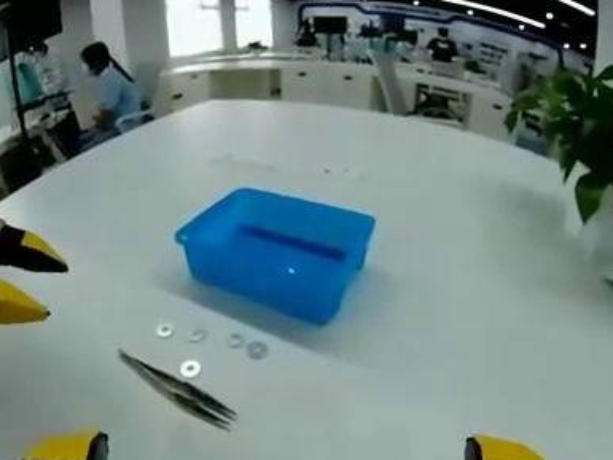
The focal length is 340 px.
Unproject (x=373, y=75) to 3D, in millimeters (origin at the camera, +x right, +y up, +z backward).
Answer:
(512, 1177, -2332)

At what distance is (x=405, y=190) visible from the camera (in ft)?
1.74

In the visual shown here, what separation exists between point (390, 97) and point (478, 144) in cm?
45.3

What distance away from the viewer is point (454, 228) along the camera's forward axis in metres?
0.44

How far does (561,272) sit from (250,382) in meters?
0.42

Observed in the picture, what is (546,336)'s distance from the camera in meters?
0.28

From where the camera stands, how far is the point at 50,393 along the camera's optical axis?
0.668ft

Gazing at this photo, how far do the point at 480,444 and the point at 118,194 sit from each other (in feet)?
1.95

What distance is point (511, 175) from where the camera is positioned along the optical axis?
641 millimetres

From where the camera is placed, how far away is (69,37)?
288.5 cm

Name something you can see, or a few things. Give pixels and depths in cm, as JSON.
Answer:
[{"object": "washers", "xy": [195, 338], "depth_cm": 27.2}, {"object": "tweezers", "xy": [180, 392], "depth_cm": 22.6}]

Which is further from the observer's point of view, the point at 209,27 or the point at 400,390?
the point at 209,27

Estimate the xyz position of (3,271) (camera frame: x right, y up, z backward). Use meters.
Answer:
(-0.437, -0.043, -0.341)

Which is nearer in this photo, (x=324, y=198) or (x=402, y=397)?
(x=402, y=397)

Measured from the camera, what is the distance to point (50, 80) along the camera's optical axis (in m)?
1.62

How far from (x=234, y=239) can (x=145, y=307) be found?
0.446 feet

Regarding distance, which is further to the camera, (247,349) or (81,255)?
(81,255)

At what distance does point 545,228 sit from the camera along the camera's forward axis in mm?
462
